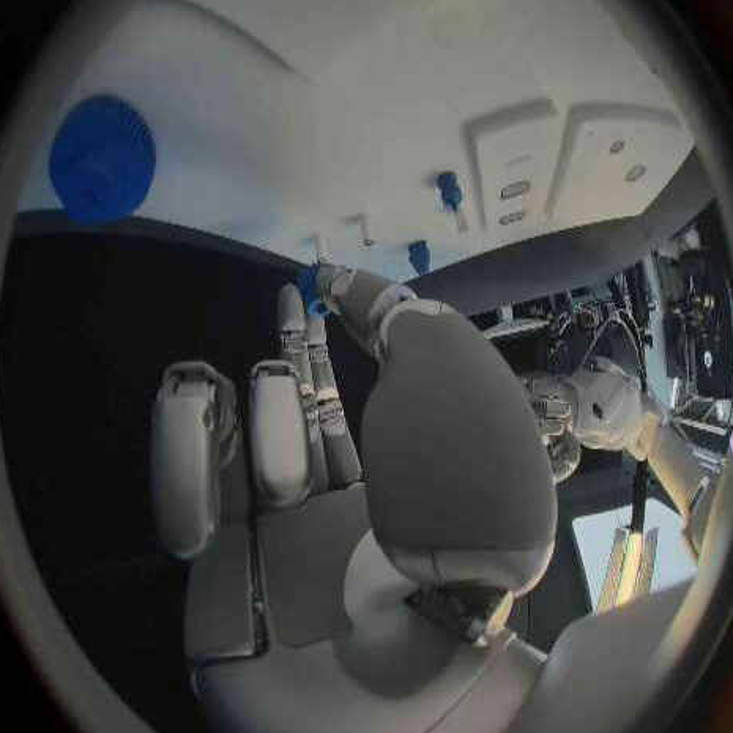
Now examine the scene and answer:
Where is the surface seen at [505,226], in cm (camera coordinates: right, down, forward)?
(13.0, -10.5, 15.7)

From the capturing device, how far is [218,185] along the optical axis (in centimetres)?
8.4

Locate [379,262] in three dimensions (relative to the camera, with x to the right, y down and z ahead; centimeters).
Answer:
(1.4, -9.0, 21.8)

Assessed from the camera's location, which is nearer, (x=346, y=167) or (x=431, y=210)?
(x=346, y=167)

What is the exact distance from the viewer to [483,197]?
0.122 meters

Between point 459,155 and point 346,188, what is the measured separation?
71mm

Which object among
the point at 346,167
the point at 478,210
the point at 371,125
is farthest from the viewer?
the point at 478,210

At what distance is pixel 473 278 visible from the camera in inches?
11.78

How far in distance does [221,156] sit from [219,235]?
0.208 ft

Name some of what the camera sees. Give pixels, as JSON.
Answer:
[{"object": "blue round disc", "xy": [104, 158]}]

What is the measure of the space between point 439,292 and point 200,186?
0.347m

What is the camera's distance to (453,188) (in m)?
0.110

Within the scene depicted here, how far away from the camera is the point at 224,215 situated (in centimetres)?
10.6

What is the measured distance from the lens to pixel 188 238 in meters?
0.110

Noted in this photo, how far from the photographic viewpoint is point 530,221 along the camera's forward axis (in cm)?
14.8

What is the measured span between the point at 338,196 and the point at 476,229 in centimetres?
13.4

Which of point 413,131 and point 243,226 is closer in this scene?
point 413,131

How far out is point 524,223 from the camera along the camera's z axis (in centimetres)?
15.1
